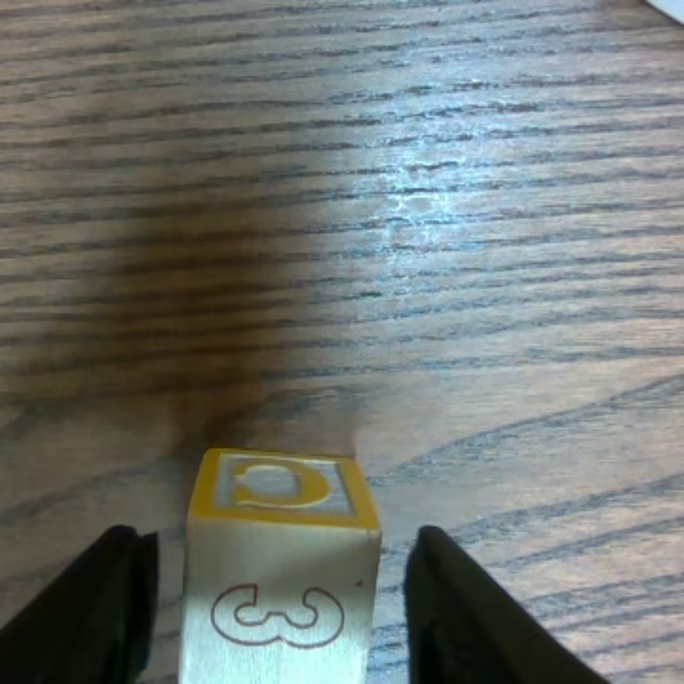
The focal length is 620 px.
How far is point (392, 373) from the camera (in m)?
0.117
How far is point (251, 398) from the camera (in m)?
0.118
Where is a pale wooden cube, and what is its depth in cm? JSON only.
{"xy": [282, 519], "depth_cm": 9.1}
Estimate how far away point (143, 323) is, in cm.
11.7
